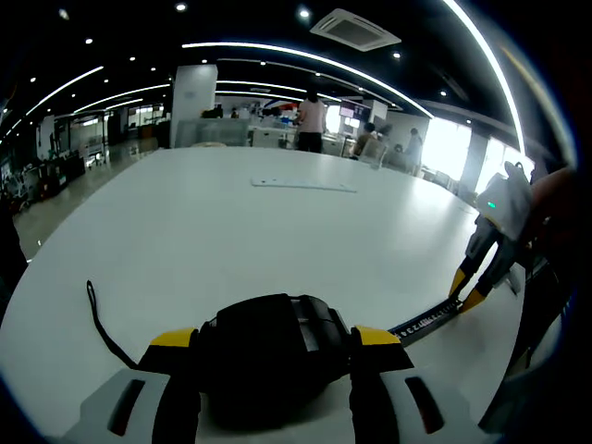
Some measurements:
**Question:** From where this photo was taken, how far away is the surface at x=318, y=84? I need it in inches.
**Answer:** 190.3 in

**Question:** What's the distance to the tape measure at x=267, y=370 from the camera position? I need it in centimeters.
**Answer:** 6.6 cm

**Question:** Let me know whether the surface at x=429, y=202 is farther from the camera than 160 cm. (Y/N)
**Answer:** N

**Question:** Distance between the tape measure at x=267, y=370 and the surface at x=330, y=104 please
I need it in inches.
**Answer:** 255.7 in

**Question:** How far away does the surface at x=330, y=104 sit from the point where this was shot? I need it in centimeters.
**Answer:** 496.7 cm

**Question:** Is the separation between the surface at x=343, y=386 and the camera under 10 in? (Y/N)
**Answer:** Y

